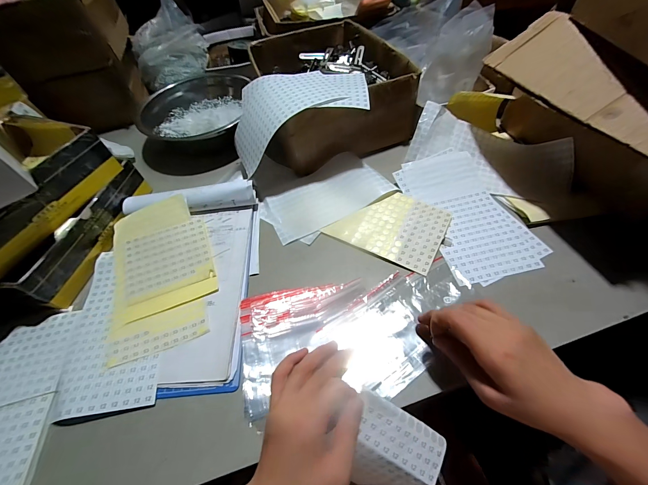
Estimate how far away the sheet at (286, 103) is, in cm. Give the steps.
Edges: (235, 147), (362, 73)
Real size ≈ 26.0 cm
Apparent size = sqrt((362 - 235)^2 + (147 - 73)^2) = 147 px
Focal length ≈ 280 px
Depth = focal length * real size / apparent size = 280 * 26.0 / 147 = 49.5 cm
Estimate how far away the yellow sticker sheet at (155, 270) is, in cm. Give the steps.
Edges: (169, 197), (159, 352)
Real size ≈ 23.1 cm
Apparent size = sqrt((169 - 159)^2 + (352 - 197)^2) = 155 px
Depth = focal length * real size / apparent size = 280 * 23.1 / 155 = 41.7 cm
